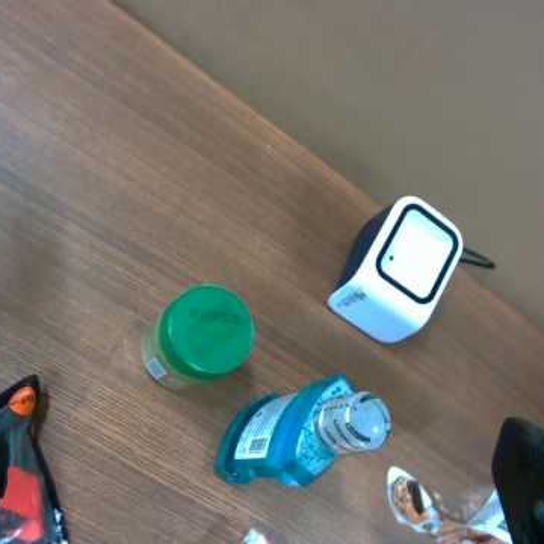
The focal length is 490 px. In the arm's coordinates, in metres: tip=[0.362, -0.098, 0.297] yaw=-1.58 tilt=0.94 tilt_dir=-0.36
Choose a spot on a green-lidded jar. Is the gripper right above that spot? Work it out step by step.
Green-lidded jar: pixel (197, 342)
Spot straight below the gripper: (64, 473)
Offset right in the picture: about 0.065 m
Offset up in the picture: about 0.085 m
Picture right, in the arm's axes = (cos(yaw), sin(yaw)) = (cos(-1.58), sin(-1.58)) = (-0.009, -1.000)
Picture up, in the arm's axes = (-sin(yaw), cos(yaw)) = (1.000, -0.009)
Move = offset right * picture right + offset up * picture up = 0.065 * (-0.009, -1.000) + 0.085 * (1.000, -0.009) = (0.084, -0.066) m
Target = tip + move = (0.362, -0.098) + (0.084, -0.066) = (0.446, -0.164) m
Distance to move = sqrt(0.084^2 + (-0.066)^2) = 0.107 m
Lined up (within 0.02 m)? 0.107 >= 0.02, so no
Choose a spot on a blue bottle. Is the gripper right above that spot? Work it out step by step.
Blue bottle: pixel (298, 429)
Spot straight below the gripper: (64, 473)
Offset right in the picture: about 0.117 m
Offset up in the picture: about 0.025 m
Picture right, in the arm's axes = (cos(yaw), sin(yaw)) = (cos(-1.58), sin(-1.58)) = (-0.009, -1.000)
Picture up, in the arm's axes = (-sin(yaw), cos(yaw)) = (1.000, -0.009)
Move = offset right * picture right + offset up * picture up = 0.117 * (-0.009, -1.000) + 0.025 * (1.000, -0.009) = (0.024, -0.117) m
Target = tip + move = (0.362, -0.098) + (0.024, -0.117) = (0.386, -0.215) m
Distance to move = sqrt(0.024^2 + (-0.117)^2) = 0.119 m
Lined up (within 0.02 m)? 0.119 >= 0.02, so no
